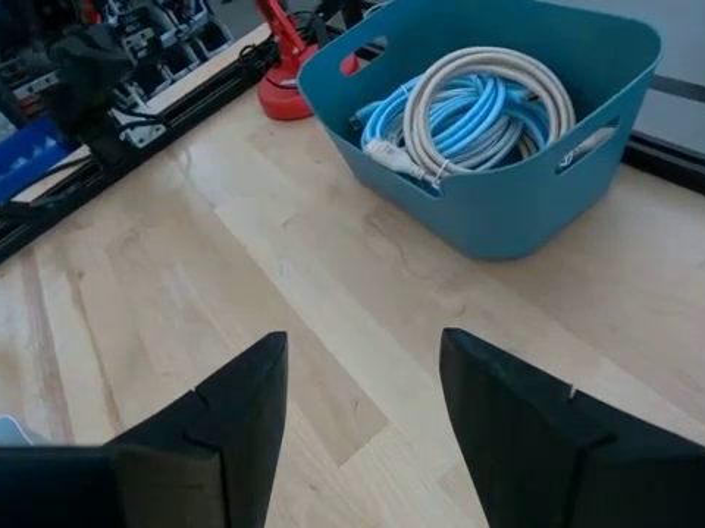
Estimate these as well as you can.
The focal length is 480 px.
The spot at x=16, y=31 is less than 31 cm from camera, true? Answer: No.
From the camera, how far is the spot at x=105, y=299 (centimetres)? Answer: Roughly 52.8 cm.
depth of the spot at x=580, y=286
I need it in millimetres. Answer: Roughly 369 mm.
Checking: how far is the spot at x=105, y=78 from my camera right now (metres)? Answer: Roughly 0.470 m.
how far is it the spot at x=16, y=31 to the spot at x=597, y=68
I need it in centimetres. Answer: Roughly 56.2 cm.
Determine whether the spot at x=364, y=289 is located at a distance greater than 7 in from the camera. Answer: Yes.
